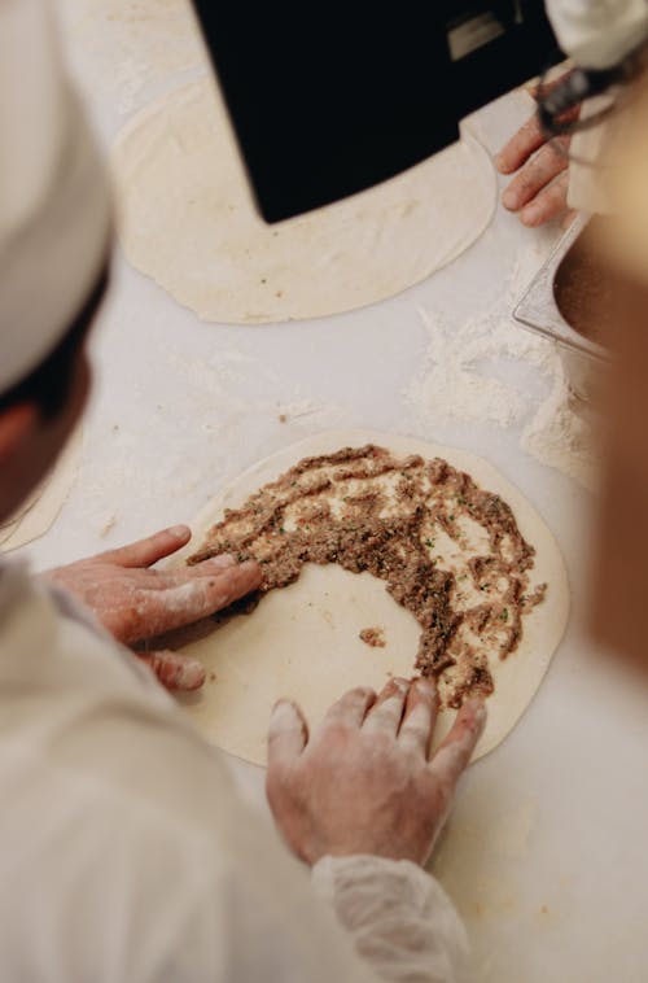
Straight-line distance, the flatbread dough at (347, 606) to the ground meat spread at (401, 549): 2 inches.
The Euclidean distance from the point at (58, 741) to the point at (143, 164) measures 25 inches.
From the viewpoint of this photo, the ground meat spread at (401, 549) is 32 inches away.
